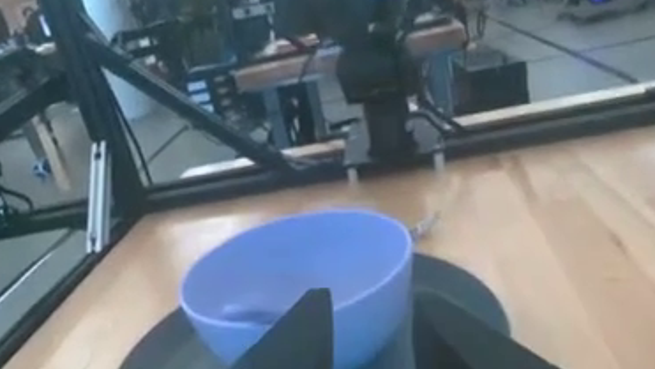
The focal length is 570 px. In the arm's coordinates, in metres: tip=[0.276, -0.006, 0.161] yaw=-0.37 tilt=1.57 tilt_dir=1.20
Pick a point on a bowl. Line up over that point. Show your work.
Bowl: at (341, 249)
Spot straight below the gripper: below the image
Error right in the image ≈ -0.013 m
Error up in the image ≈ 0.283 m
Image right, in the arm's axes = (cos(yaw), sin(yaw)) = (cos(-0.37), sin(-0.37)) = (0.932, -0.362)
Image up, in the arm's axes = (-sin(yaw), cos(yaw)) = (0.362, 0.932)
Move = error right · image right + error up · image up = -0.013 · (0.932, -0.362) + 0.283 · (0.362, 0.932) = (0.090, 0.268) m
Target = tip + move = (0.276, -0.006) + (0.090, 0.268) = (0.366, 0.262) m
Length of the move = √(0.090² + 0.268²) = 0.283 m
Lined up before the move (within 0.02 m)? 0.283 ≥ 0.02, so no
